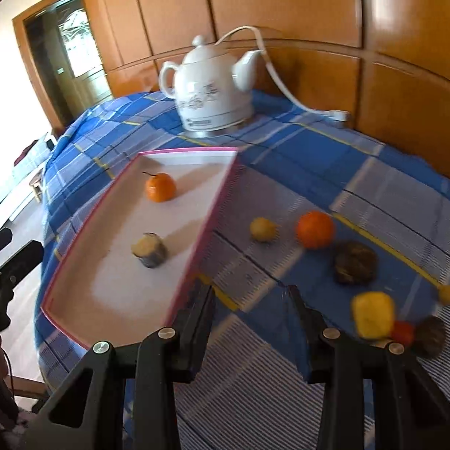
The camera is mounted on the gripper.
**Question:** If the yellow fruit seen at (373, 309) were pushed straight toward the small tan round fruit seen at (264, 230), which way would it move from the camera's view, left or right?
**Answer:** left

**Question:** If the small tan round fruit seen at (264, 230) is going to bump into the dark brown fruit seen at (355, 259) by moving sideways, it has to move which way in the picture, left or right?
**Answer:** right

**Question:** If only the left half of the picture were kept, would the part of the pink-rimmed tray seen at (102, 294) be cropped out?
**Answer:** no

**Question:** If I pad the canvas so the pink-rimmed tray seen at (102, 294) ends up centred, which side needs the extra padding, right or left?
**Answer:** left

**Question:** Which of the yellow fruit seen at (373, 309) or the small tan round fruit seen at (264, 230) would a wiper moving upward from the image's bottom border reach sooner?
**Answer:** the yellow fruit

**Question:** If this photo were rotated 360 degrees, which side would the yellow fruit seen at (373, 309) be on, right or left?
**Answer:** right

